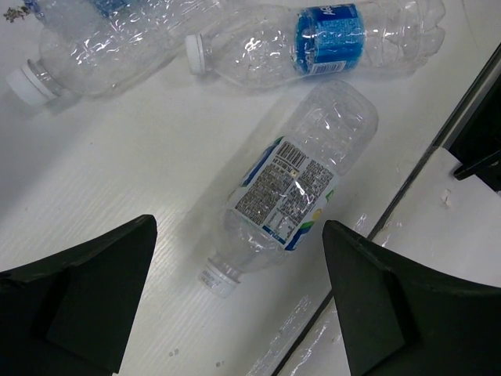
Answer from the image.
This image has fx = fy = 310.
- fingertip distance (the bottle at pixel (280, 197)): 8 centimetres
